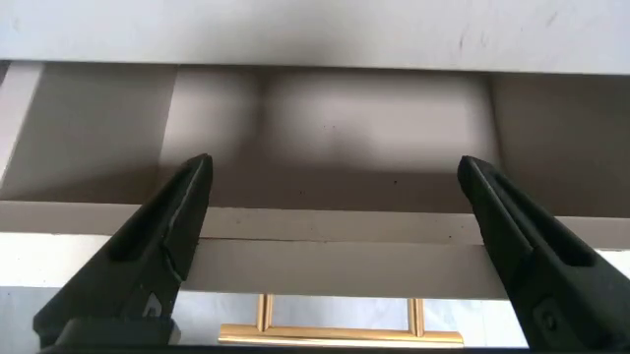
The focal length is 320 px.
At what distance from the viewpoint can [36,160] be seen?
17.4 centimetres

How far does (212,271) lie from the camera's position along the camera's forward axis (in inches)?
4.73

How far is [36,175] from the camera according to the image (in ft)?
0.568

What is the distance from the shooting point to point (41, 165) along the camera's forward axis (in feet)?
0.580

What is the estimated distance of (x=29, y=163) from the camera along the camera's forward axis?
0.170 meters
